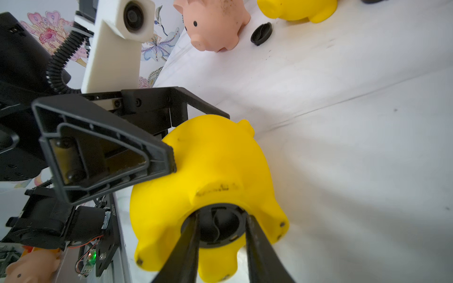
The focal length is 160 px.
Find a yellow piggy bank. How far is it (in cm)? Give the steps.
Position in the image: (290, 10)
Endpoints: (262, 11), (334, 11)
Apparent span = 334 − 262 = 72 px
Physical span ≈ 8.0 cm
Distance = focal length × physical span / apparent span = 160 × 8.0 / 72 = 17.8 cm
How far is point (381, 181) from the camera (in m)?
0.102
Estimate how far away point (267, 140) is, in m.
0.171
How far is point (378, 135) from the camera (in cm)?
11.2
